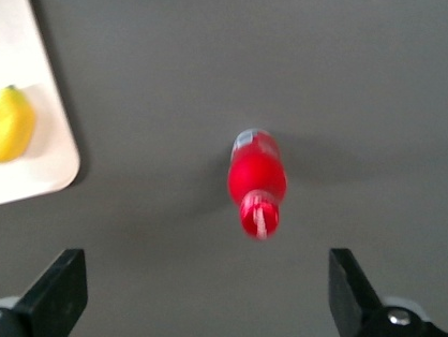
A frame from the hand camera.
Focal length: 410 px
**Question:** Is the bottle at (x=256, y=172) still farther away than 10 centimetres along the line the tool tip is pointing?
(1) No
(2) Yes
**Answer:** 2

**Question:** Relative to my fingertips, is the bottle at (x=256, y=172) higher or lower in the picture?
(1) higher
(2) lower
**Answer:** 1

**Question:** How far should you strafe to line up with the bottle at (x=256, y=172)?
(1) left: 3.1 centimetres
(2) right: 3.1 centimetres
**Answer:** 2

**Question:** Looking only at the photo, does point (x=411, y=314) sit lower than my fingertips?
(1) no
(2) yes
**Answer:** 2

